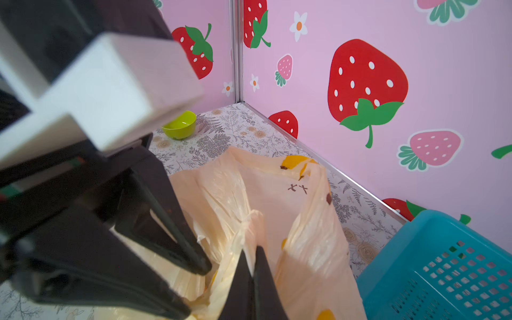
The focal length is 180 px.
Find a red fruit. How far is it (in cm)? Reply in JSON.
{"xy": [367, 76], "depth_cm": 38.4}
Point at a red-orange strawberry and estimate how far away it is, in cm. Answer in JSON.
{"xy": [198, 49], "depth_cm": 63.9}
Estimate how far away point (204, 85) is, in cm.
72.0
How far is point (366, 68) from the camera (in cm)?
38.1
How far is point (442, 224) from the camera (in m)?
0.27
